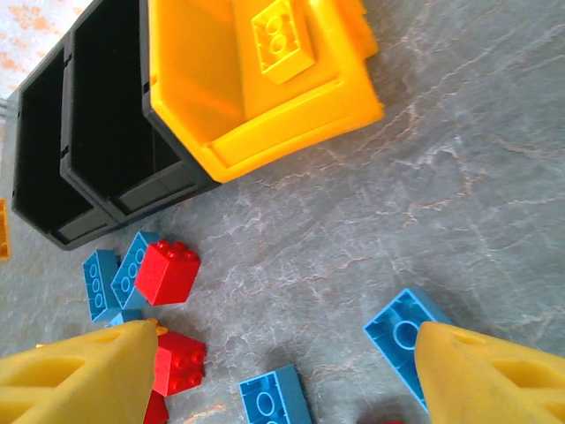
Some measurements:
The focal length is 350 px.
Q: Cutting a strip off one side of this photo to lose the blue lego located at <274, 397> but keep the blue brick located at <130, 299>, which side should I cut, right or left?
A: Right
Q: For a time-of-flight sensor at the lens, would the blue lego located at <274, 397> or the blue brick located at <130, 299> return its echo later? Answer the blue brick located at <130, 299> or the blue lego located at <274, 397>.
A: The blue brick
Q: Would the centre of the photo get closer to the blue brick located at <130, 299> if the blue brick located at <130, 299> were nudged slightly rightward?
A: Yes
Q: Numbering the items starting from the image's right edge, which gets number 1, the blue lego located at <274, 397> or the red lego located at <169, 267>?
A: The blue lego
